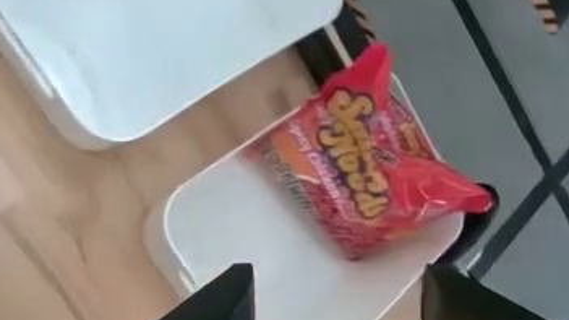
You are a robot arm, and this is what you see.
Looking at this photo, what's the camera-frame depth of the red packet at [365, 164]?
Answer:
Its depth is about 33.8 cm.
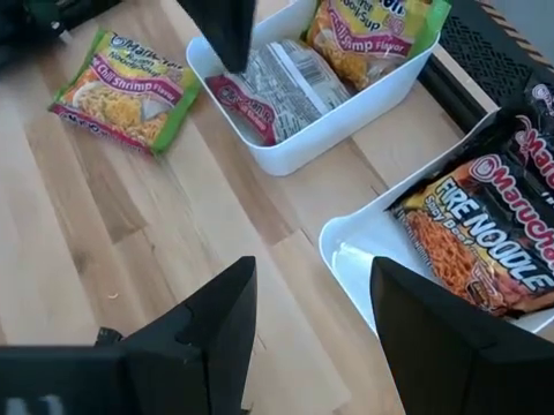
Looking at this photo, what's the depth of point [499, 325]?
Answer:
Its depth is about 6.5 cm.
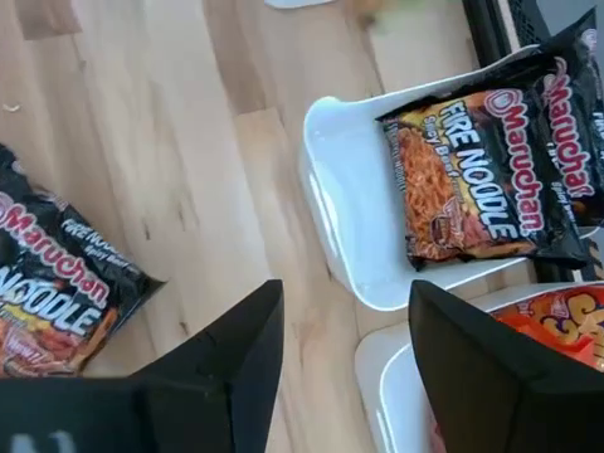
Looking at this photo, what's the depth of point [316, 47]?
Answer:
Its depth is about 34.1 cm.
